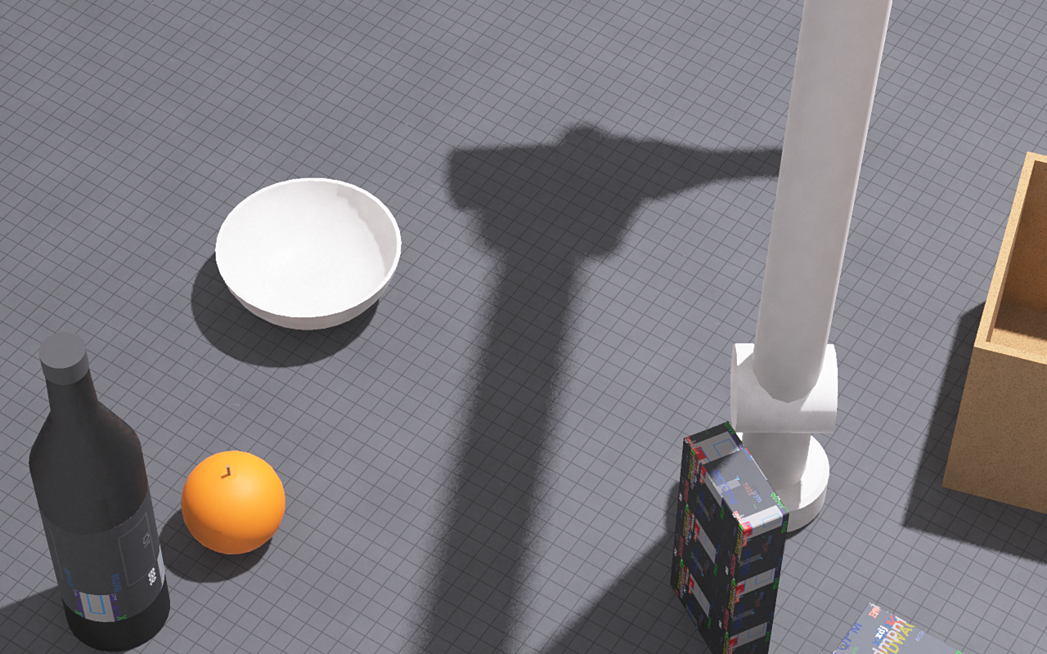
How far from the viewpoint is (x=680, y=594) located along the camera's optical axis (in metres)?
1.837

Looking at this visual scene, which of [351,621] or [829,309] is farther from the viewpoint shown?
[351,621]

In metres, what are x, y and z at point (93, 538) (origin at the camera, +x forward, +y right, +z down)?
(1.703, -0.292, 0.143)

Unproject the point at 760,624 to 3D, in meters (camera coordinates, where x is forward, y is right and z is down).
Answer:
(1.771, 0.167, 0.210)

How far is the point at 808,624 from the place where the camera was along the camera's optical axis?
183.3 centimetres

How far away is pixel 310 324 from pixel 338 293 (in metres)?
0.075

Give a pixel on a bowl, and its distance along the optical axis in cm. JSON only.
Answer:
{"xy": [308, 253], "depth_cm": 205.1}

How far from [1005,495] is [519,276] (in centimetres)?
43.0

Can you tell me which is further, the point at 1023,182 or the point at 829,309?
the point at 1023,182

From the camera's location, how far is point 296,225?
80.79 inches

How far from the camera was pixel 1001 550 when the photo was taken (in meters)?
1.875

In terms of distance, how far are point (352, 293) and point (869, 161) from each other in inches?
17.99

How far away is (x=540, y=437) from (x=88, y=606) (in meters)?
0.378

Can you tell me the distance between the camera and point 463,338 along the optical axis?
78.79 inches

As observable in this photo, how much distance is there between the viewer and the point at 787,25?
2.231m

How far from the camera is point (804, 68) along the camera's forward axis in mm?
1497

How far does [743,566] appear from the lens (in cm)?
169.9

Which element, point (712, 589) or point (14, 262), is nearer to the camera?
point (712, 589)
